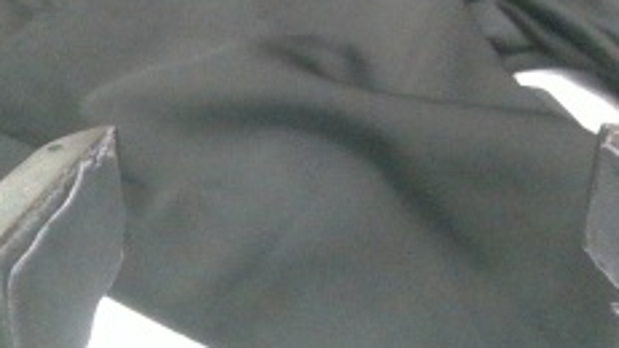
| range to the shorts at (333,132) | 191 mm |
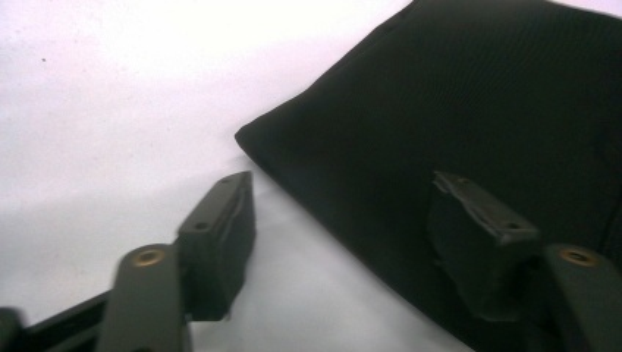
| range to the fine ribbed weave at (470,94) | 131 mm |
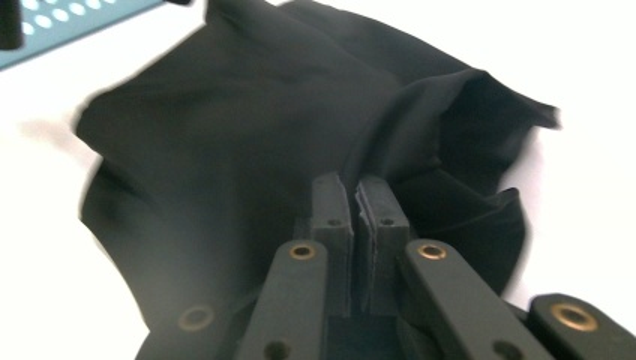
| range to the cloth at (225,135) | 185 mm |
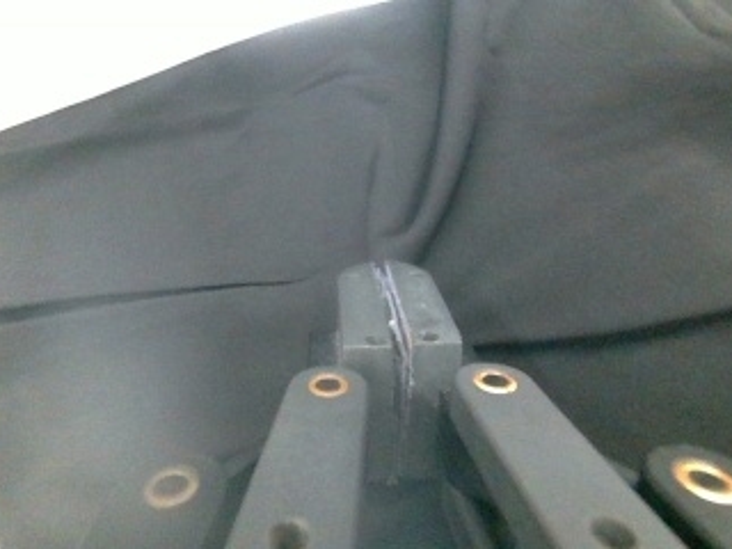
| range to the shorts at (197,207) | 145 mm |
